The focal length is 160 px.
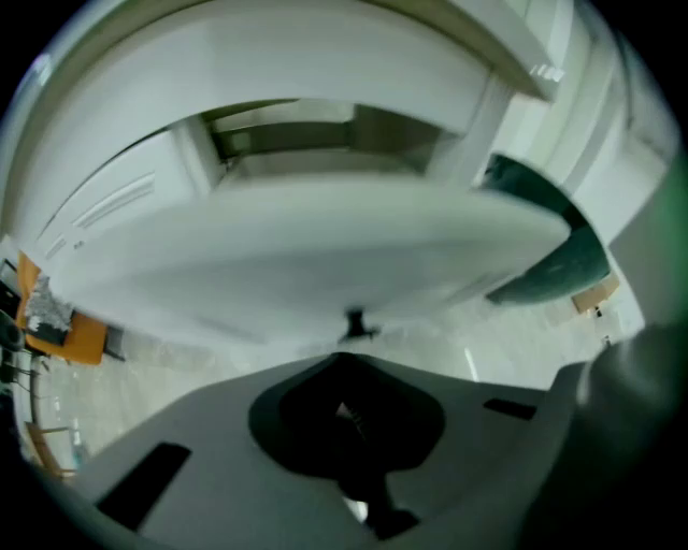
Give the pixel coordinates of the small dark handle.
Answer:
(355, 322)

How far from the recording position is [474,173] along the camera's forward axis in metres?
0.163

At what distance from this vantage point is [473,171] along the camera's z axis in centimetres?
16.1
